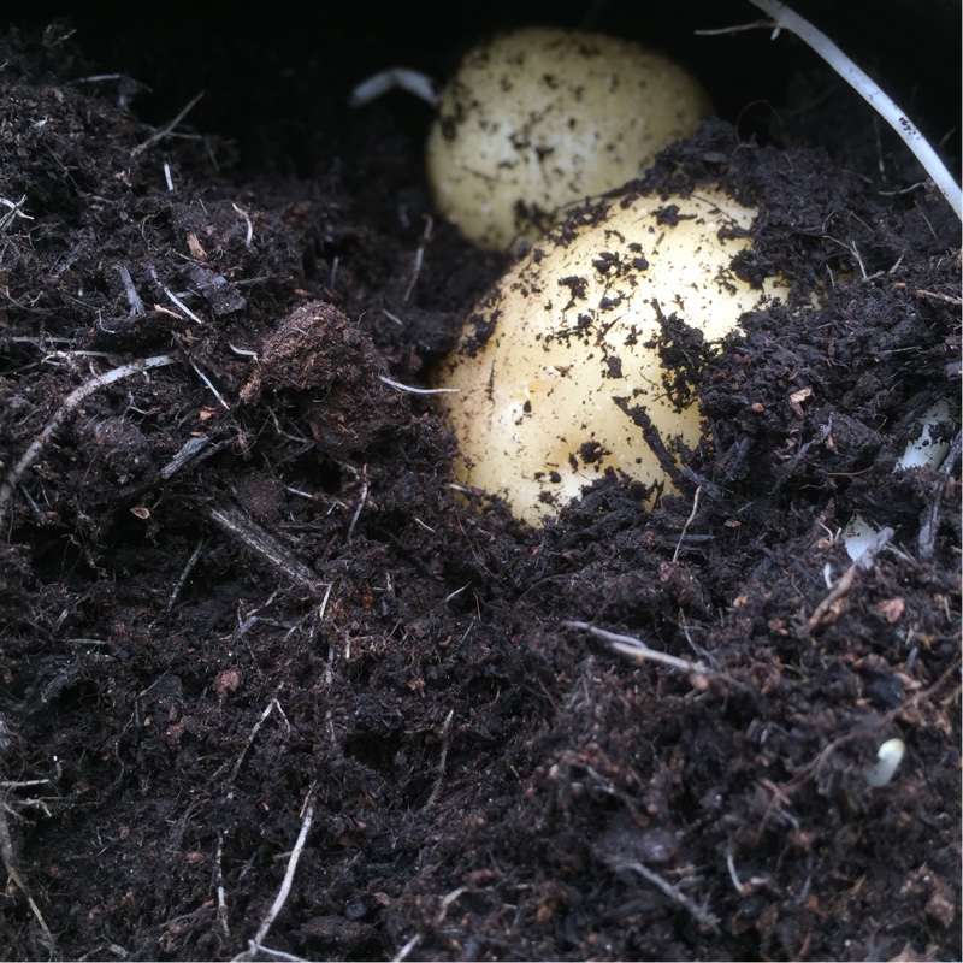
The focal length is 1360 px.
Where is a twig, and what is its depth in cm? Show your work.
Pixel: (654, 655)
Edges: (562, 624), (752, 689)
Size in pixels = √((752 - 562)² + (689 - 624)²) = 201 px
Physical size ≈ 3.0 cm
Distance = focal length × physical size / size in pixels = 1360 × 3.0 / 201 = 20.3 cm
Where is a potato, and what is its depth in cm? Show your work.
Pixel: (592, 348)
Edges: (474, 485), (725, 194)
Size in pixels = √((725 - 474)² + (485 - 194)²) = 384 px
Physical size ≈ 7.0 cm
Distance = focal length × physical size / size in pixels = 1360 × 7.0 / 384 = 24.8 cm
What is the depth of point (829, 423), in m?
0.222
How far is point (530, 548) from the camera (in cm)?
23.9
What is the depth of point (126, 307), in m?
0.230
